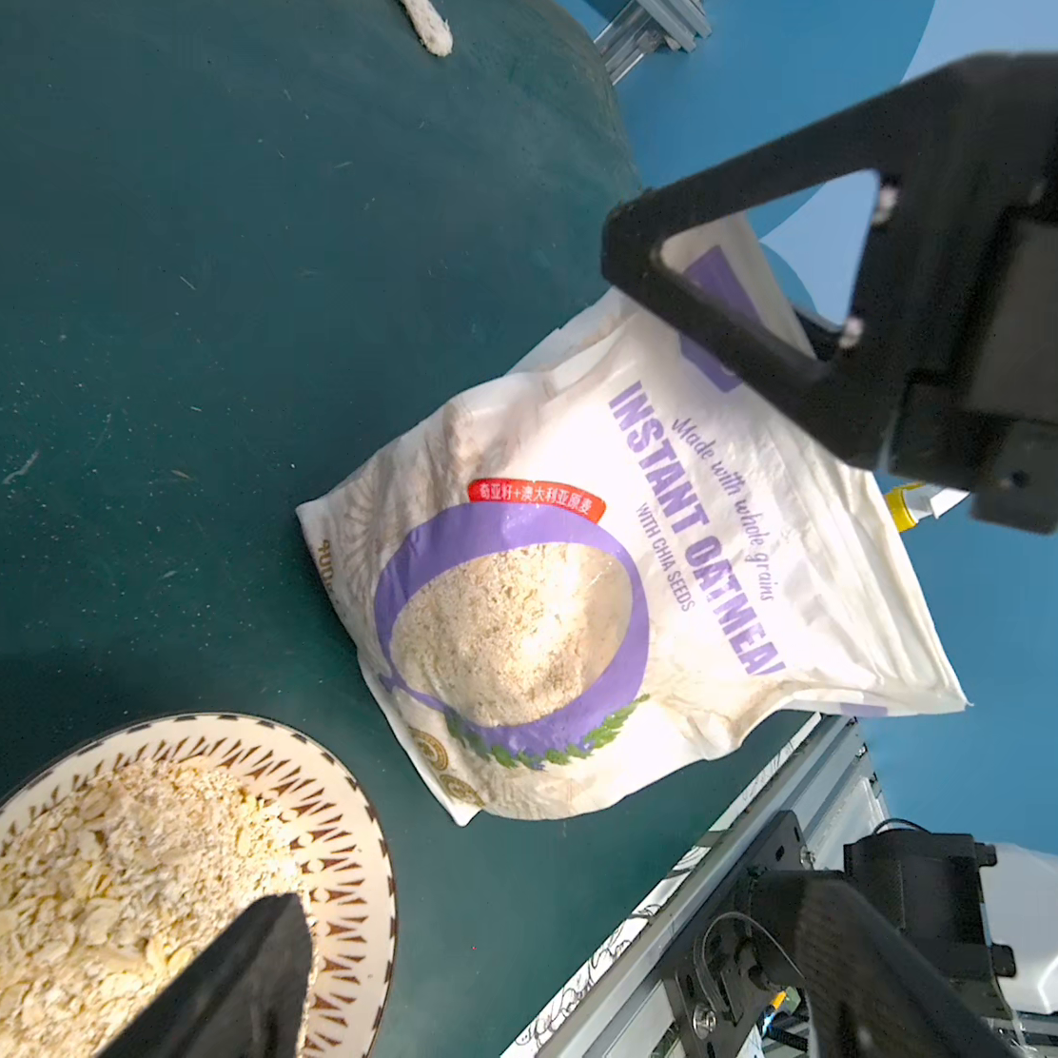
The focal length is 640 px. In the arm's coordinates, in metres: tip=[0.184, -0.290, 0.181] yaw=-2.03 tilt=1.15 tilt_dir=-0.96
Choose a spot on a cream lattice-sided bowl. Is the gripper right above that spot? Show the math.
Cream lattice-sided bowl: pixel (338, 807)
Spot straight below the gripper: (217, 882)
Gap right in the image: about 0.028 m
Gap up in the image: about 0.018 m
Image right, in the arm's axes = (cos(yaw), sin(yaw)) = (cos(-2.03), sin(-2.03)) = (-0.443, -0.896)
Image up, in the arm's axes = (-sin(yaw), cos(yaw)) = (0.896, -0.443)
Move = gap right * image right + gap up * image up = 0.028 * (-0.443, -0.896) + 0.018 * (0.896, -0.443) = (0.004, -0.033) m
Target = tip + move = (0.184, -0.290) + (0.004, -0.033) = (0.188, -0.323) m
Distance to move = sqrt(0.004^2 + (-0.033)^2) = 0.033 m
Lined up (within 0.02 m)? 0.033 >= 0.02, so no
